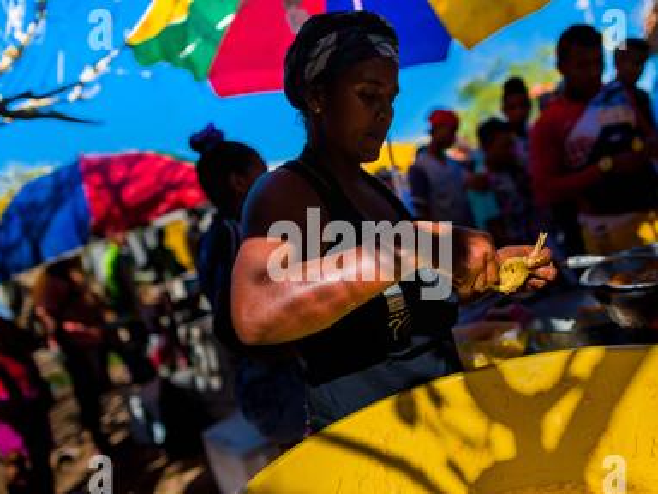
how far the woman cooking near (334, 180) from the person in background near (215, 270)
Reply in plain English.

Approximately 106 centimeters.

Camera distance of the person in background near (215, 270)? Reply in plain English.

That's 231 centimeters.

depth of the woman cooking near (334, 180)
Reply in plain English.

Around 136 centimeters.

